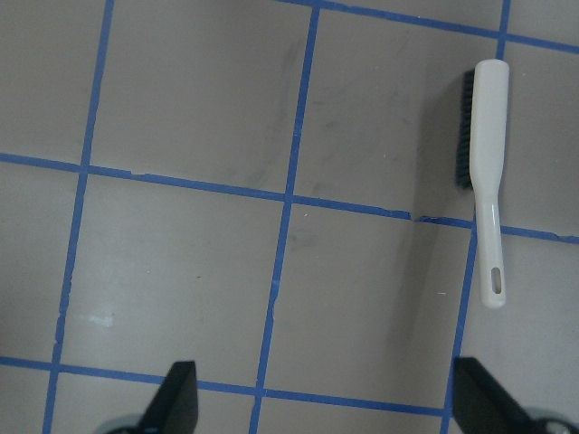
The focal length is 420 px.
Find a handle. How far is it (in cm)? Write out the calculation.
Pixel: (491, 268)
Edge pixels: (485, 196), (494, 308)
Size in the image = √((494 - 485)² + (308 - 196)²) = 112 px
True size ≈ 12.4 cm
Distance = focal length × true size / size in the image = 420 × 12.4 / 112 = 46.5 cm
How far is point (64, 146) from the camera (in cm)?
49.5
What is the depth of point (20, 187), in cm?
49.2
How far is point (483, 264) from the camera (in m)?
0.459
